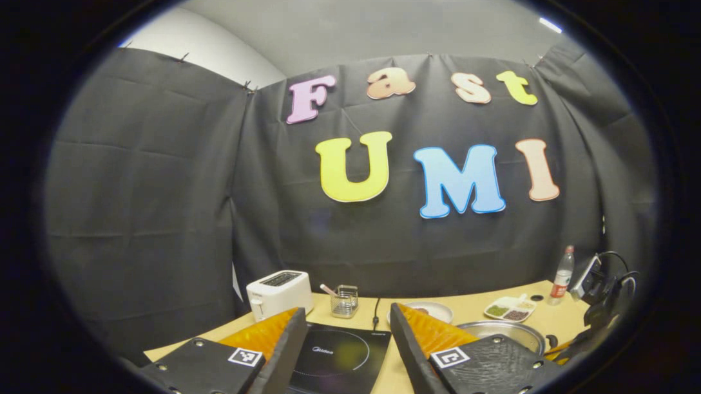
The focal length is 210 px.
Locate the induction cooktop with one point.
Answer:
[330, 369]

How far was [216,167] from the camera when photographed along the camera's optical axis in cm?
95.2

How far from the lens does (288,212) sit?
0.96m

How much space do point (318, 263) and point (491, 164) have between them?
3.000 ft

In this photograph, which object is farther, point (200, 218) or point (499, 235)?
point (200, 218)

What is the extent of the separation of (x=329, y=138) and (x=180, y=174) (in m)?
0.78

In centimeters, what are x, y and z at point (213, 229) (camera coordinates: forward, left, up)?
(86.9, 69.7, -17.7)

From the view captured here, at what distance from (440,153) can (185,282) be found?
1308 millimetres

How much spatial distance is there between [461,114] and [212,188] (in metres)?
1.29

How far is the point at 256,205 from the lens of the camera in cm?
99.8

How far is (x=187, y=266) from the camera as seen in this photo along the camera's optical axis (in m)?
0.68

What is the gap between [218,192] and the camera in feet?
3.10

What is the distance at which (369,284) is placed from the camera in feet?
2.69

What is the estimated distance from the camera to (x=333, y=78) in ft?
3.34

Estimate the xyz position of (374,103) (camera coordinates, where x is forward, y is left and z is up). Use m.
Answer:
(0.911, -0.117, 0.519)

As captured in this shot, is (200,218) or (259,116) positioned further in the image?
(259,116)

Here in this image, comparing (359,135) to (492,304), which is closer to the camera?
(492,304)

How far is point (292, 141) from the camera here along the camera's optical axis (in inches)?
40.10
